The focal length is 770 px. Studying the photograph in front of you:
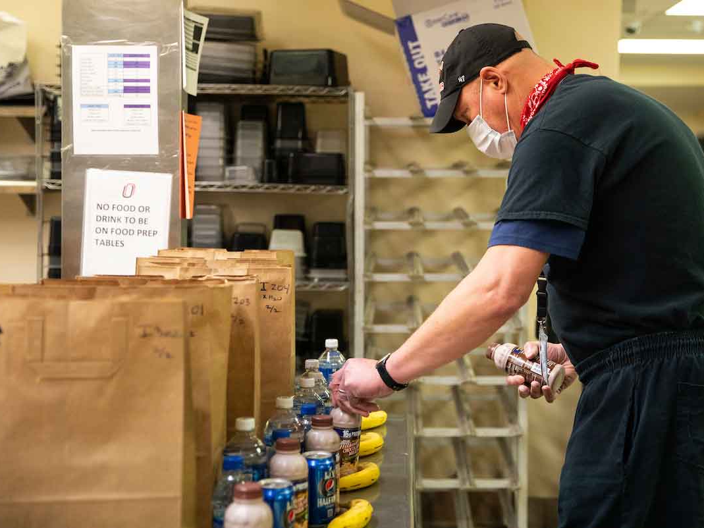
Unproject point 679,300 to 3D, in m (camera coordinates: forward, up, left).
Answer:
(1.44, -0.07, -0.61)

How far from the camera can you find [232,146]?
4.14 meters

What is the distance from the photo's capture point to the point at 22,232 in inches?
177

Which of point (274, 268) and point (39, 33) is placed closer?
point (274, 268)

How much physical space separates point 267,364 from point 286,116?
2.66 metres

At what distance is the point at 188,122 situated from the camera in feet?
7.89

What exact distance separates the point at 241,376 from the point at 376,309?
2.96 metres

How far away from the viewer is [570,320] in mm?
1560

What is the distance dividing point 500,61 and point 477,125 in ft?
0.68

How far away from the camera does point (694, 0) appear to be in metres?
4.39

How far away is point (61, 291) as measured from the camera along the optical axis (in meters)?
1.20

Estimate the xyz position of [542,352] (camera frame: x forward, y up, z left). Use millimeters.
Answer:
(1779, -204, -441)

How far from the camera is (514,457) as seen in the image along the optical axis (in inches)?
152

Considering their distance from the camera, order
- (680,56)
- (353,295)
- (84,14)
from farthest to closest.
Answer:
1. (680,56)
2. (353,295)
3. (84,14)

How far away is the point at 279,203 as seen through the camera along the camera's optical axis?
14.5 feet

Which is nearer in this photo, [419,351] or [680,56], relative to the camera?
[419,351]

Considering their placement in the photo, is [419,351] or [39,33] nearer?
[419,351]

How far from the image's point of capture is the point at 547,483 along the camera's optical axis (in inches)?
171

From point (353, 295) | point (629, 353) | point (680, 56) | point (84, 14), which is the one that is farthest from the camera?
point (680, 56)

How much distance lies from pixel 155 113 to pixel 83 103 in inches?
8.5

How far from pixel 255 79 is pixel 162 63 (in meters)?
1.73

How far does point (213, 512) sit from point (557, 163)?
0.82 metres

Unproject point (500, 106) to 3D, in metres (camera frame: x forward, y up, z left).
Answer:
(1.79, 0.36, -0.34)
